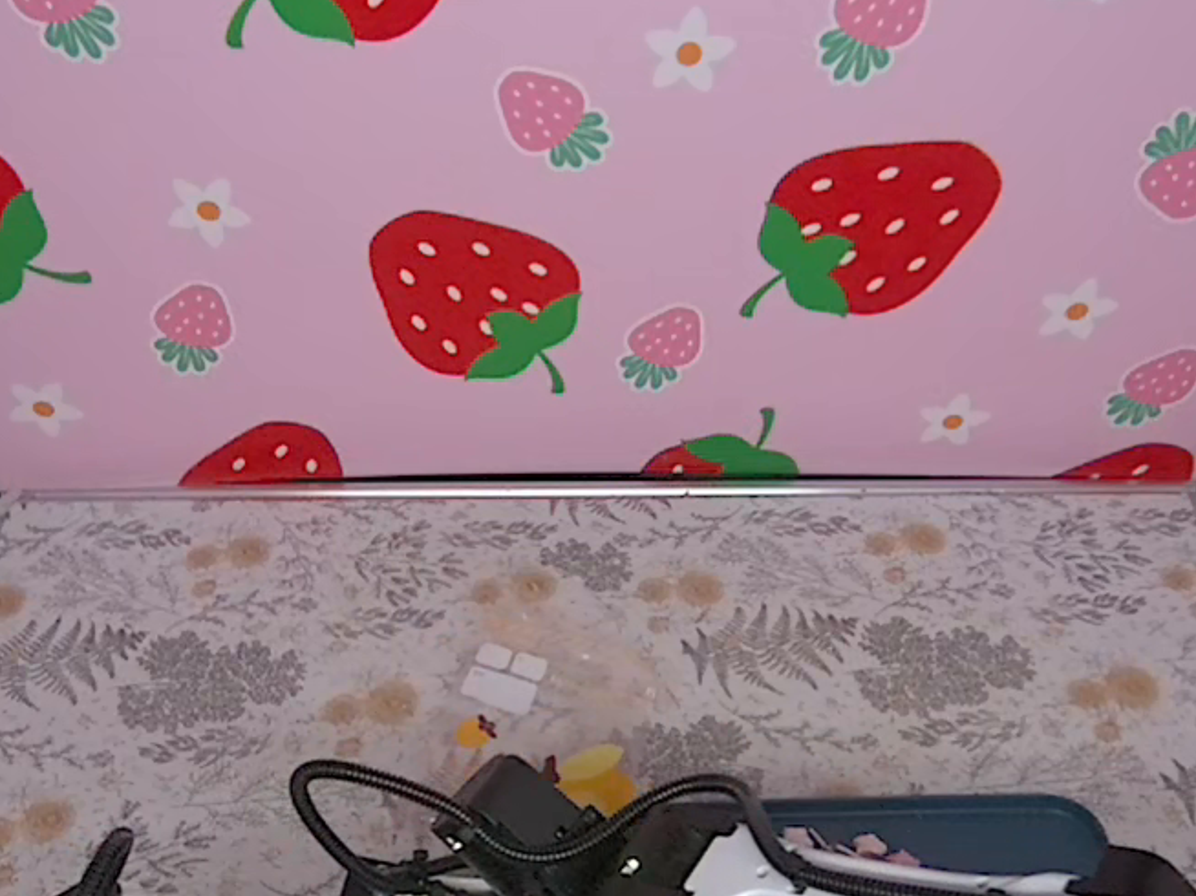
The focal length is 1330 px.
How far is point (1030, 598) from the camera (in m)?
1.171
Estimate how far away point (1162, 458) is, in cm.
126.9
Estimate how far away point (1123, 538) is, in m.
1.222
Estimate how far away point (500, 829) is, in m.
0.684
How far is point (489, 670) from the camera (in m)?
1.066
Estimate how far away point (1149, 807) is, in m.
1.037
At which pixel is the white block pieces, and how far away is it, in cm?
(498, 675), 106.7 cm
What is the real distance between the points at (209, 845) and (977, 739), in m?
0.612
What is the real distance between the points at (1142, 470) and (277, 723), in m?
0.853
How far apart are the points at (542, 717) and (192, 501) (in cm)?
41.3
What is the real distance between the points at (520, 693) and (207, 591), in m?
0.316
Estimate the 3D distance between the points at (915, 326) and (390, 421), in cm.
47.5
